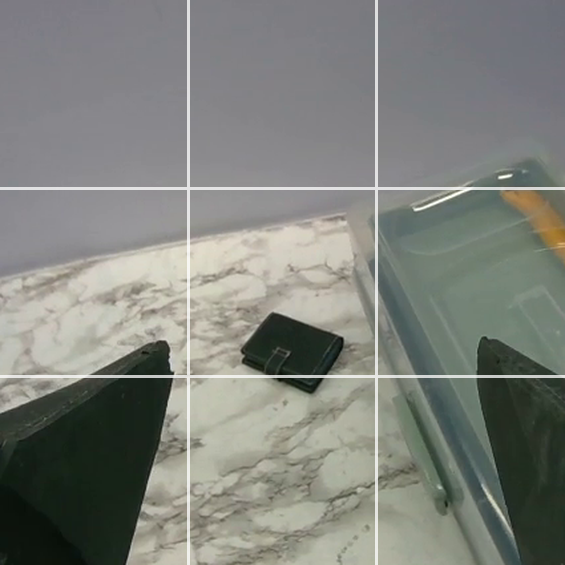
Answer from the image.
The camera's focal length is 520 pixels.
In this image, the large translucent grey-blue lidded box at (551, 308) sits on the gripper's right.
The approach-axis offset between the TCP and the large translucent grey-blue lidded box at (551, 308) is 16 cm.
